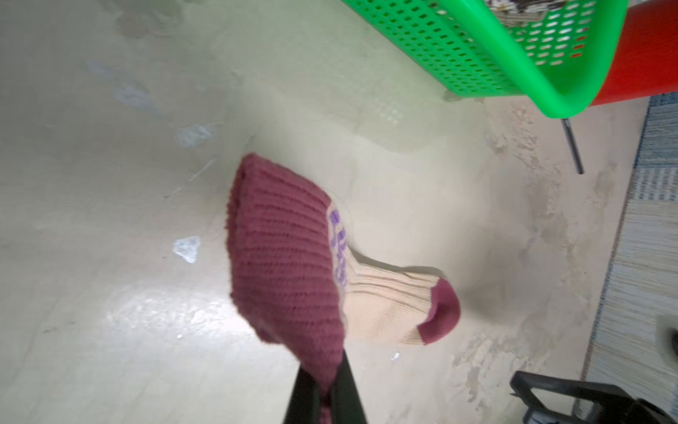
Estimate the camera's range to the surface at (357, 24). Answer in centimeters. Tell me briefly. The camera is 21.3 centimetres from the surface at (357, 24).
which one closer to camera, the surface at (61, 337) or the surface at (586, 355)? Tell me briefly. The nearer one is the surface at (61, 337).
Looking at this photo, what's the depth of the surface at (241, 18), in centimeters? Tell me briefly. 17.2 centimetres, roughly.
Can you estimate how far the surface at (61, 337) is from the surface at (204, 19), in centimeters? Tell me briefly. Estimated: 19.5 centimetres.
